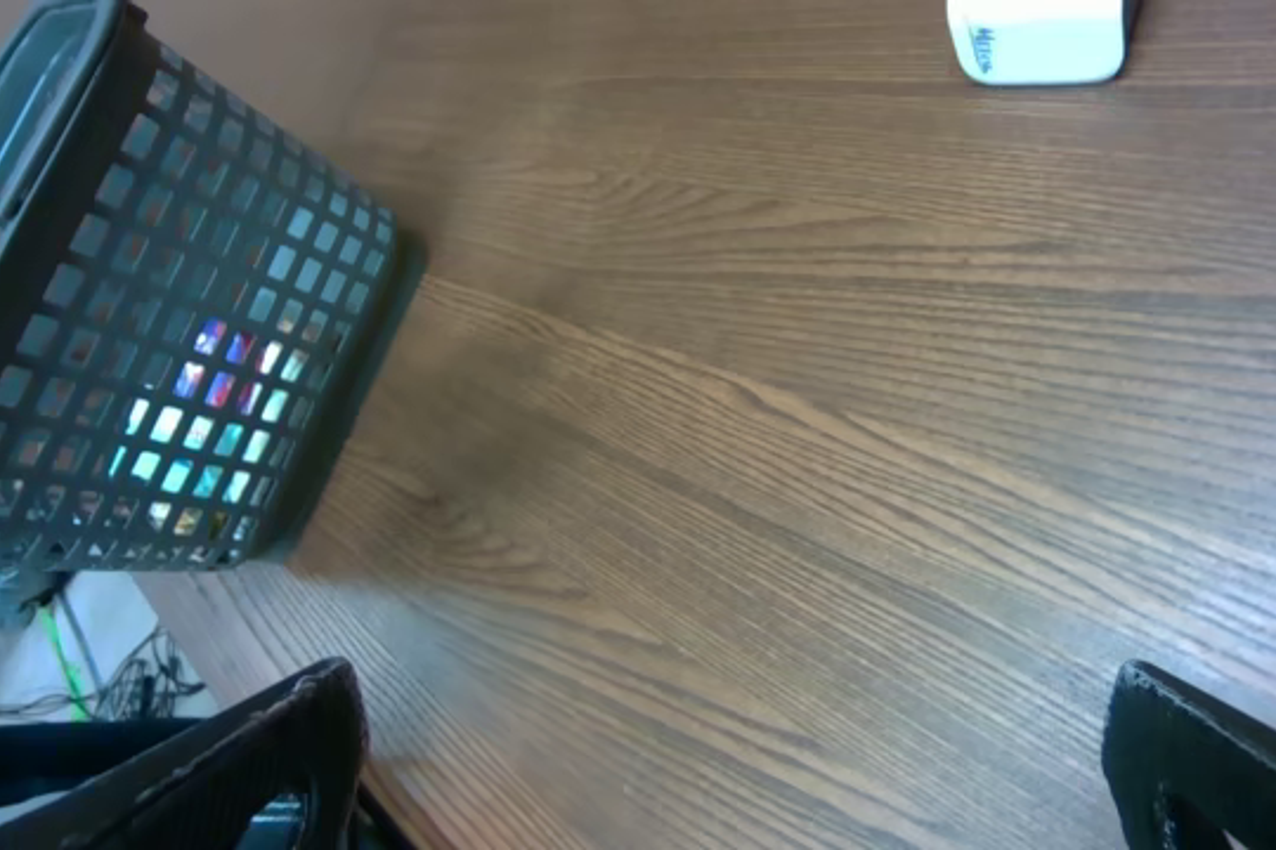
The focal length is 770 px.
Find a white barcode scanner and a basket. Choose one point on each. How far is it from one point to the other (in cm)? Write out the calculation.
White barcode scanner: pixel (1029, 43), depth ≈ 40.4 cm
Basket: pixel (194, 258), depth ≈ 54.4 cm
Gap across the image ≈ 54.8 cm
Depth gap = 54.4 - 40.4 = 14.0 cm
Straight-line distance = √(gap across the image² + depth gap²) = √(54.8² + 14.0²) = 56.6 cm
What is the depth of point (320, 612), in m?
0.635
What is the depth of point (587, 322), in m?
0.570
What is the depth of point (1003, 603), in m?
0.358
